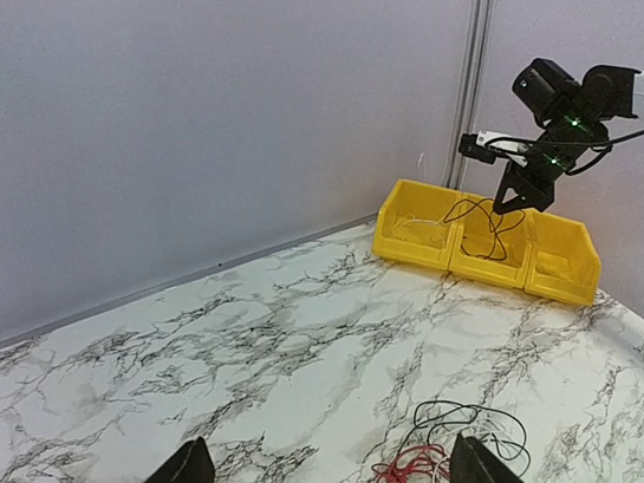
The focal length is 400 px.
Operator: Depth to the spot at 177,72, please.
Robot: 44.8 centimetres
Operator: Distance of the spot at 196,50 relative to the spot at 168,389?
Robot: 40.9 centimetres
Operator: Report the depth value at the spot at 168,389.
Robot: 40.7 centimetres
